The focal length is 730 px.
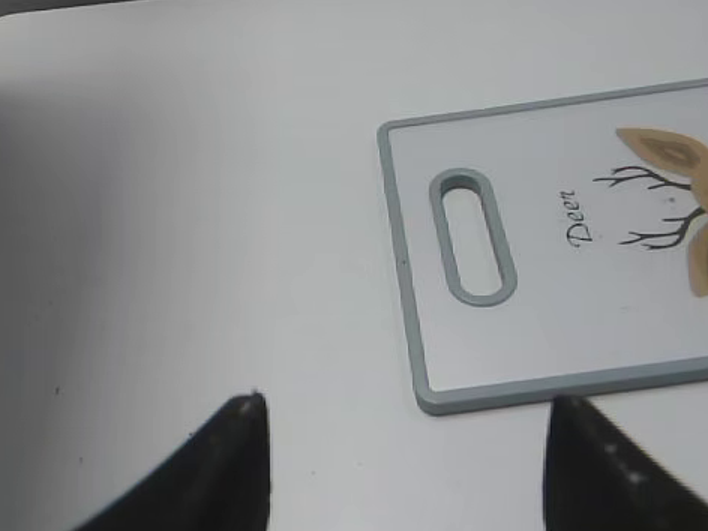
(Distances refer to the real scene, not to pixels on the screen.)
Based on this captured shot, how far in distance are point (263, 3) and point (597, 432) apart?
1.952 ft

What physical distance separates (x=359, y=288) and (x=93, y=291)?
0.522ft

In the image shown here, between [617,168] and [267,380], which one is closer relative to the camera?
[267,380]

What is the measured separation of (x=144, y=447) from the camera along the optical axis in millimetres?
381

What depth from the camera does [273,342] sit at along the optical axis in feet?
1.352

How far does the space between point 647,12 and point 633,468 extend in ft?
1.841

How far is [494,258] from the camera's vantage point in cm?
42.8

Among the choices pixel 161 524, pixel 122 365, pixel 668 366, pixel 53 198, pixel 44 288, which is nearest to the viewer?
pixel 161 524

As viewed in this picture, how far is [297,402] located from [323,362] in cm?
2.6

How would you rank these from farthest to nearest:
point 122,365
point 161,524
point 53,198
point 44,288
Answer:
point 53,198 → point 44,288 → point 122,365 → point 161,524

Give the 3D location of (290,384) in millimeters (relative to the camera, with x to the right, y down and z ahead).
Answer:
(-34, 63, 394)

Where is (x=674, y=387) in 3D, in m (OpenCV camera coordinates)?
(0.163, 0.062, 0.369)

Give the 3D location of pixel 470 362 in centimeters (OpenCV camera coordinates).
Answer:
(6.1, 5.1, 38.3)

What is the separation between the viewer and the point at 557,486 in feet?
0.360

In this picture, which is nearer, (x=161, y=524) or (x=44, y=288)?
(x=161, y=524)

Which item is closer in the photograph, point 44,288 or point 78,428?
point 78,428

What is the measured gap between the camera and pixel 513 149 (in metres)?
0.482

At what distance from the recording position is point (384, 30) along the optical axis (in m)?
0.589

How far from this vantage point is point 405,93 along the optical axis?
0.536m

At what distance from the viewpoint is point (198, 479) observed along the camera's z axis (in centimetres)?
9.1

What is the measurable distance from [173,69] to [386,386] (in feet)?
1.094

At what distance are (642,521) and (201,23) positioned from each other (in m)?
0.610

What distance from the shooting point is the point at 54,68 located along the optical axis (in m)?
0.601
